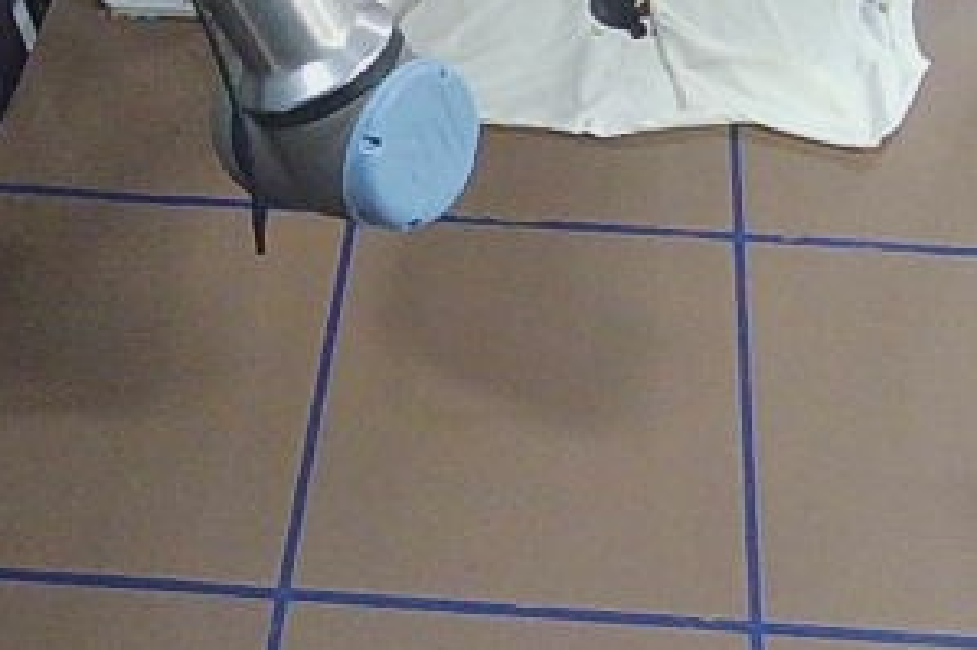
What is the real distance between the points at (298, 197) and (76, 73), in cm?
64.4
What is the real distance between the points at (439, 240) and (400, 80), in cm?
47.4
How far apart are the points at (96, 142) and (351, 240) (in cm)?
31.3
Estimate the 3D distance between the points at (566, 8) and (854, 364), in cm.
54.9
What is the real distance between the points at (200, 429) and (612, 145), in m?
0.522
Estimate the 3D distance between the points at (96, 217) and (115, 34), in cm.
26.5
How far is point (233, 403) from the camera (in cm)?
112.3
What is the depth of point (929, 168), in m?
1.293
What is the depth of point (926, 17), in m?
1.423
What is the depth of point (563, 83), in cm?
135.5
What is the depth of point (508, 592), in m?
1.022
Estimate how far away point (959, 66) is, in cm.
138.0
